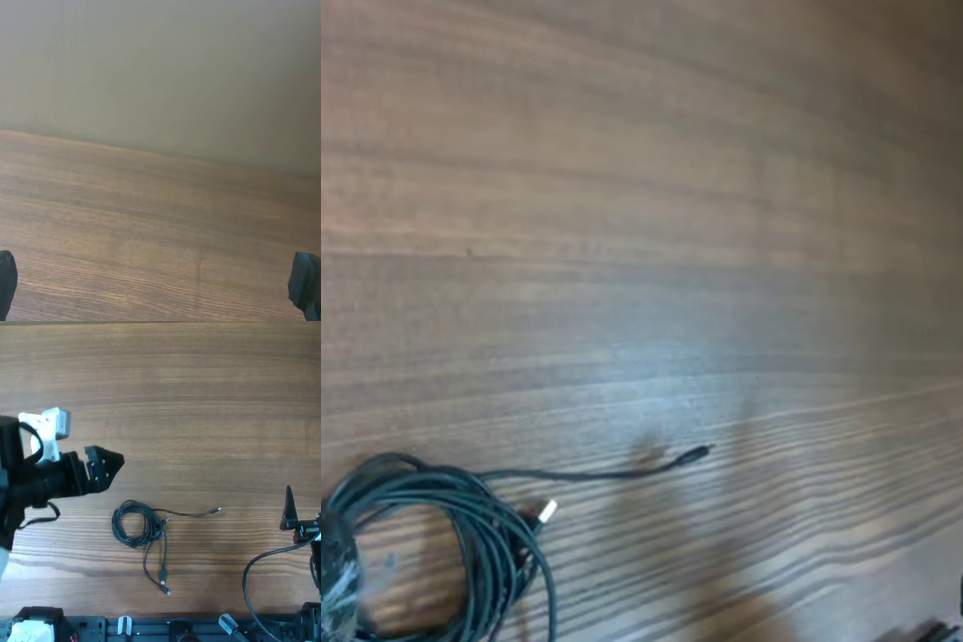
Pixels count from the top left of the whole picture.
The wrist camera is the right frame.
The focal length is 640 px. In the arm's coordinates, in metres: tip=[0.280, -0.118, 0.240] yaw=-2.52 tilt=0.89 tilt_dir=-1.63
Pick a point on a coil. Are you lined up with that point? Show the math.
Coil: at (444, 558)
Spot straight below the gripper: (328, 480)
Offset right in the picture ≈ 0.058 m
Offset up in the picture ≈ -0.041 m
Picture right, in the arm's axes = (cos(yaw), sin(yaw)) = (cos(-2.52), sin(-2.52)) = (-0.813, -0.582)
Picture up, in the arm's axes = (-sin(yaw), cos(yaw)) = (0.582, -0.813)
Move = offset right * picture right + offset up * picture up = 0.058 * (-0.813, -0.582) + (-0.041) * (0.582, -0.813) = (-0.071, 0.000) m
New position = tip + move = (0.280, -0.118) + (-0.071, 0.000) = (0.209, -0.118) m
Length of the move = sqrt((-0.071)^2 + 0.000^2) = 0.071 m
Lined up (within 0.02 m)? 0.071 >= 0.02, so no
